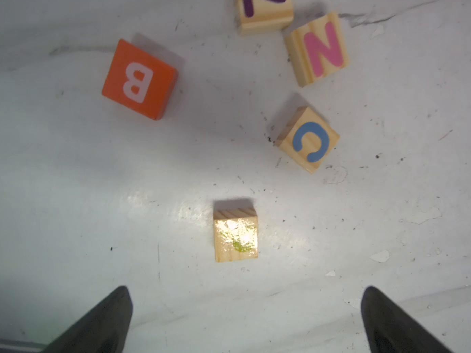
### what's the forward distance to the block at pixel <140, 83> from the fingertips along the gripper's axis
Measure in centimetres.
6.7 centimeters

### Is the block at pixel <140, 83> positioned to the left or right of the gripper in this frame?
left

### you need to point at the block at pixel <140, 83> - up or down in your camera picture?
up

